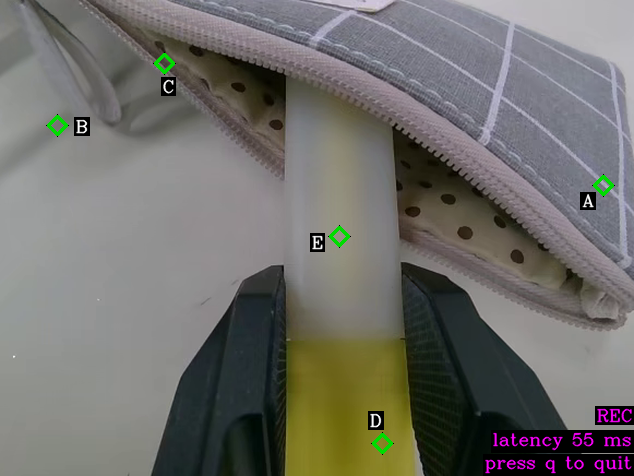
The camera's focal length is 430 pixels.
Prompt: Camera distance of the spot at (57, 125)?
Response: 0.144 m

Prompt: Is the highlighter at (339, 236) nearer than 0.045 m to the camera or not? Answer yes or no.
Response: No

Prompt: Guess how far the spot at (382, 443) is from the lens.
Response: 0.083 m

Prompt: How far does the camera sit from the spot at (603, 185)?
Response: 0.105 m

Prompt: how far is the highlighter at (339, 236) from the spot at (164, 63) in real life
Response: 0.061 m

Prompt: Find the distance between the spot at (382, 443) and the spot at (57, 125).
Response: 0.143 m

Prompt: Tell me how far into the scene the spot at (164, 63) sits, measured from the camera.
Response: 0.103 m

